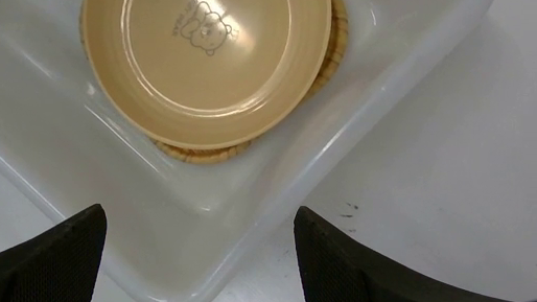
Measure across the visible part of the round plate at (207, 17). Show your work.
Physical size: about 20.1 cm
Opposite edges: (83, 31), (329, 31)
Size in pixels = 329 - 83 = 246 px
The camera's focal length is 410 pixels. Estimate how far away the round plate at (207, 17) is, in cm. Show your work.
Distance = focal length * physical size / size in pixels = 410 * 20.1 / 246 = 33.5 cm
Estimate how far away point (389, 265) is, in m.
0.090
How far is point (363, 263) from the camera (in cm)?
9.1
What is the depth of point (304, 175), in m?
0.253
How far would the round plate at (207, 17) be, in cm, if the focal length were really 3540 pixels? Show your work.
Distance = focal length * physical size / size in pixels = 3540 * 20.1 / 246 = 289.2 cm
